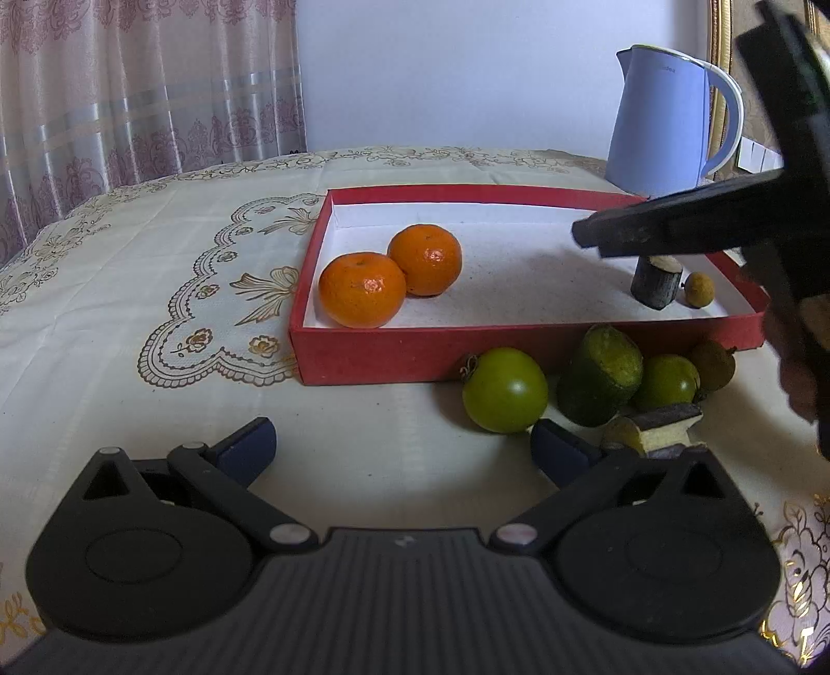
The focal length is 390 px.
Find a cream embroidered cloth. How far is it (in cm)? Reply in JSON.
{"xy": [145, 310], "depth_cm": 22.5}
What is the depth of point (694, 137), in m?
0.377
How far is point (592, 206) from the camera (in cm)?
32.0
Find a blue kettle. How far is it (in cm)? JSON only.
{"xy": [658, 153], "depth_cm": 40.6}
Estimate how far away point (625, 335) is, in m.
0.154
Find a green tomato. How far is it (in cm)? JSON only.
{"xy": [506, 392], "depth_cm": 14.1}
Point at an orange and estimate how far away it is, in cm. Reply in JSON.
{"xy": [361, 289], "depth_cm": 18.9}
